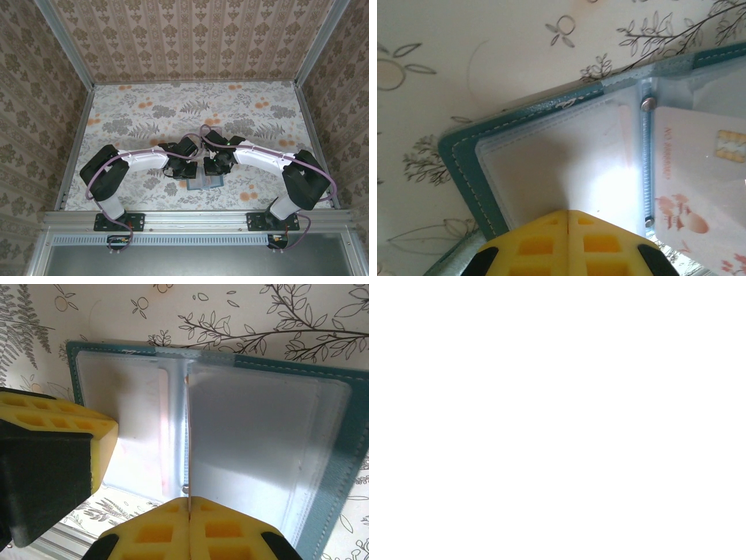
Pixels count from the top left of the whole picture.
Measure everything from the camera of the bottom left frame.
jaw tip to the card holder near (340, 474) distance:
0.080 m
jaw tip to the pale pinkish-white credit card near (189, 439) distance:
0.045 m
